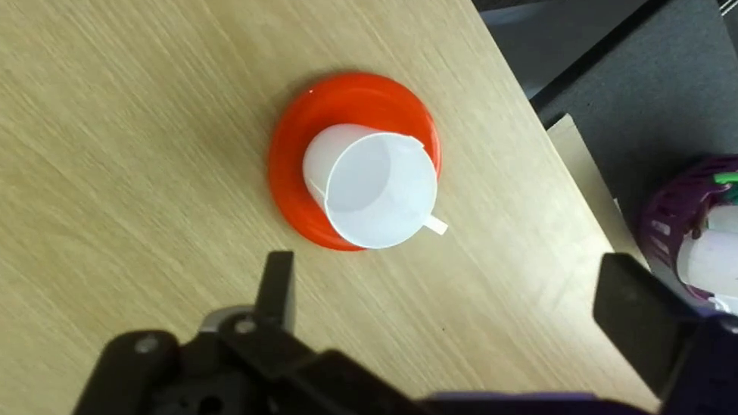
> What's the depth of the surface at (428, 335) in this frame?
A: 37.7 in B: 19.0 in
B
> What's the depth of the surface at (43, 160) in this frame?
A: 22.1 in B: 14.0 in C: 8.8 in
B
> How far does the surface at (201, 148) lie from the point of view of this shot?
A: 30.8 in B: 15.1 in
B
